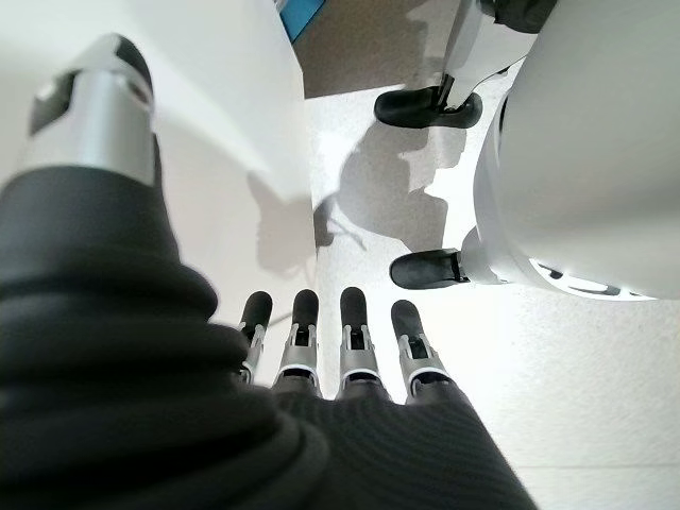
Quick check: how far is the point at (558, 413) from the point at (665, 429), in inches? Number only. 6.7
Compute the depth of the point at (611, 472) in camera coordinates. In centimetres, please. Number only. 52.0
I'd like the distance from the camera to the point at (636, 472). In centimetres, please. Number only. 52.1
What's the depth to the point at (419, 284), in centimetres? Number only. 57.6
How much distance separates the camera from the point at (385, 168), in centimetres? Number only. 62.3
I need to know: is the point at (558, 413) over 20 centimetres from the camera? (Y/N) Y
